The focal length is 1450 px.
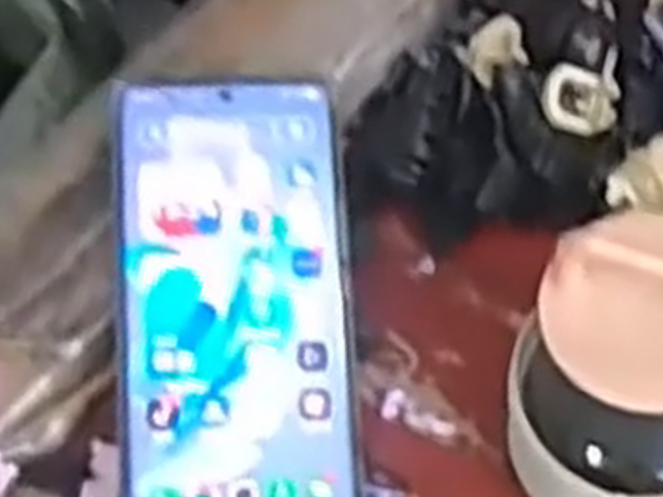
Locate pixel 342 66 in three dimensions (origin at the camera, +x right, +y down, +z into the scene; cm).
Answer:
(0.4, -6.7, 53.5)

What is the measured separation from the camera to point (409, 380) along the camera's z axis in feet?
1.648

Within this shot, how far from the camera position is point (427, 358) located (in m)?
0.506

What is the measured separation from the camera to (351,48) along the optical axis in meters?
0.537

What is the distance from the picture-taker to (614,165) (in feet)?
1.688

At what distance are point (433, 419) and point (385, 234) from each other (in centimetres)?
7.3

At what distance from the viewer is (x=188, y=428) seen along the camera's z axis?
47.5 cm

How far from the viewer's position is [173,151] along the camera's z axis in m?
0.502

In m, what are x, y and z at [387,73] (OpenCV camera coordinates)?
(0.021, -0.066, 0.548)

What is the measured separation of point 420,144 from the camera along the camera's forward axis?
1.730ft

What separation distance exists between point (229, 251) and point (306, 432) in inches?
2.61

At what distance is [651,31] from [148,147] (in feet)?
0.621

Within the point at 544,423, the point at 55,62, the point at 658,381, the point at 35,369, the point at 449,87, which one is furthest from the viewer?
the point at 55,62

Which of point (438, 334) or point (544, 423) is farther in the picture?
point (438, 334)

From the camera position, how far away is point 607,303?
1.273ft

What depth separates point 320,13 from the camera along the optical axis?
543 mm

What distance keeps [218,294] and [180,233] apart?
25mm

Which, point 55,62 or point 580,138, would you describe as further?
point 55,62

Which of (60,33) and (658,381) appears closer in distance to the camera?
(658,381)

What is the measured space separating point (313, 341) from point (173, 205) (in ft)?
0.216

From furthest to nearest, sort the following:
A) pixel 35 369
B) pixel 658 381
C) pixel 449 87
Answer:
pixel 449 87 > pixel 35 369 > pixel 658 381

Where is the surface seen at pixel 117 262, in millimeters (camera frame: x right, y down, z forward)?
(-71, 5, 497)

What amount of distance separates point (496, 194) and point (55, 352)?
0.531 ft
